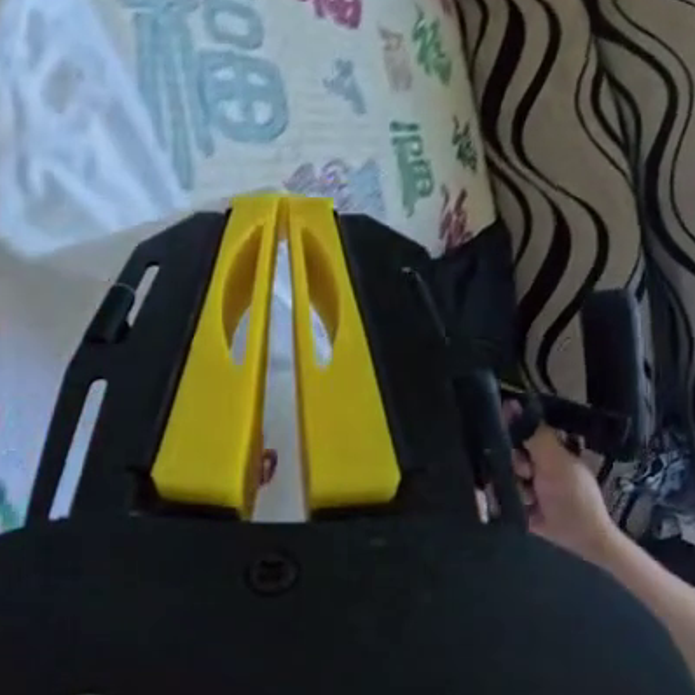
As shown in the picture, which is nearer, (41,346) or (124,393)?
(124,393)

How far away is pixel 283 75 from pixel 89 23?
158 millimetres

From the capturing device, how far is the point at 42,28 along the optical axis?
0.17 metres

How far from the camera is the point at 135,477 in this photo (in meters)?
0.07

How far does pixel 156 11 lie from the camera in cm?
22.3

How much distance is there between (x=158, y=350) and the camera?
3.17 inches

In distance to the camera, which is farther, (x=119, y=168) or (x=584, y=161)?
(x=584, y=161)

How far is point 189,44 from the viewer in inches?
9.68

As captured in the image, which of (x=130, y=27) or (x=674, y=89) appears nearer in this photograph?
(x=130, y=27)

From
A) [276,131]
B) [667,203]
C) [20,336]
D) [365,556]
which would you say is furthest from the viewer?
[667,203]

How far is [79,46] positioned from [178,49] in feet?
0.22

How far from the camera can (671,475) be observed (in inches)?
28.22

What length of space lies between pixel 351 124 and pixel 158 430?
374mm

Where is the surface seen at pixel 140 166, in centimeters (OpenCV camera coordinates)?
(-11.0, -9.2, 23.1)

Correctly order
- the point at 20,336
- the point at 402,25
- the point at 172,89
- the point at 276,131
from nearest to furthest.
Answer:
1. the point at 20,336
2. the point at 172,89
3. the point at 276,131
4. the point at 402,25

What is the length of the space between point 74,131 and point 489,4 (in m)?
0.64

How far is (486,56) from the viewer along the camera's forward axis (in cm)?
59.7

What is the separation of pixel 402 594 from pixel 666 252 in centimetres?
73.0

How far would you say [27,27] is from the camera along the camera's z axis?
0.17 meters

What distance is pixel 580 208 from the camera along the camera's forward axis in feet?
2.04

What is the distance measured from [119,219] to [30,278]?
0.06 metres

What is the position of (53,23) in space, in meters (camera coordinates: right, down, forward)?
(-0.148, -0.153, 0.176)

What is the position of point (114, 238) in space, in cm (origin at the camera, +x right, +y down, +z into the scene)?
(-11.7, -5.0, 22.5)
